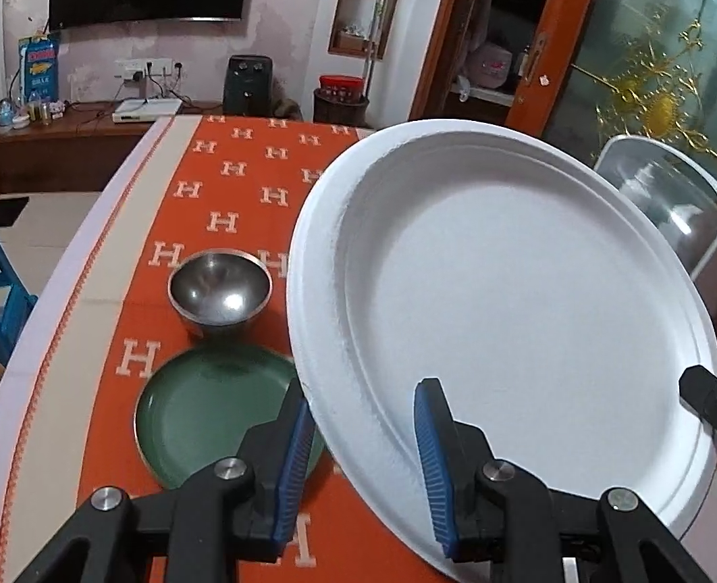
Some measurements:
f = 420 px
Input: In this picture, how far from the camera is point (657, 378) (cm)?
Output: 16.5 centimetres
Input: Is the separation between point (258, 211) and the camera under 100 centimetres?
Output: yes
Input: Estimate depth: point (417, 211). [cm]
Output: 18.1 centimetres
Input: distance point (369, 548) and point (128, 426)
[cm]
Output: 24.3 centimetres
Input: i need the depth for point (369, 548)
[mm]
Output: 302 millimetres
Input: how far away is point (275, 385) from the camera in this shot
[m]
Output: 0.399 metres
